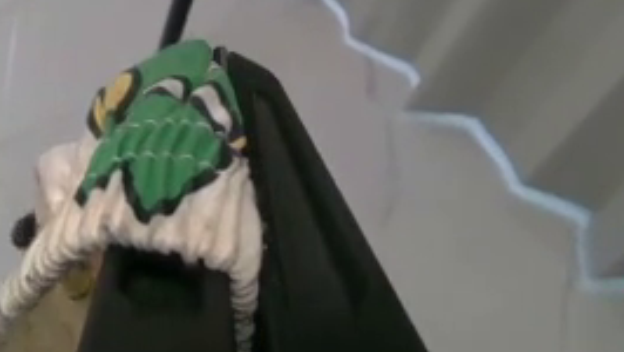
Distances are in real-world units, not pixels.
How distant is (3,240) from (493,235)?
32.36 inches

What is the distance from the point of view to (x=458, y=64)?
1.414 meters

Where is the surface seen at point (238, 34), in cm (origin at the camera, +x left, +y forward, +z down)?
(14.4, 145.5, -27.5)

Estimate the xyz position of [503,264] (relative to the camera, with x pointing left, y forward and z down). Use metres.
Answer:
(-0.306, 1.365, 0.142)

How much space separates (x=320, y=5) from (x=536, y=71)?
1.457 ft

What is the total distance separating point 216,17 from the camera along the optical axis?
1.461 meters

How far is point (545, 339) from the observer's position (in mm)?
1308

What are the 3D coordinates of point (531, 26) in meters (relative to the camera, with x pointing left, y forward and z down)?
(-0.356, 1.337, -0.251)

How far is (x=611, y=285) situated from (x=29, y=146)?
0.995m

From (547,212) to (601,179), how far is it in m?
0.112

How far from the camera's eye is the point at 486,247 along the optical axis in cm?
137.3

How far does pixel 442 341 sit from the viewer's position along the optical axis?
1235 mm

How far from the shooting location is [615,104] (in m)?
1.295

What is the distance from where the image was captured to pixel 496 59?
1.396 meters

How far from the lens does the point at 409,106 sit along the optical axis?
149.5cm

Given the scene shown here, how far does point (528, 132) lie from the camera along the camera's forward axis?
1.433 meters
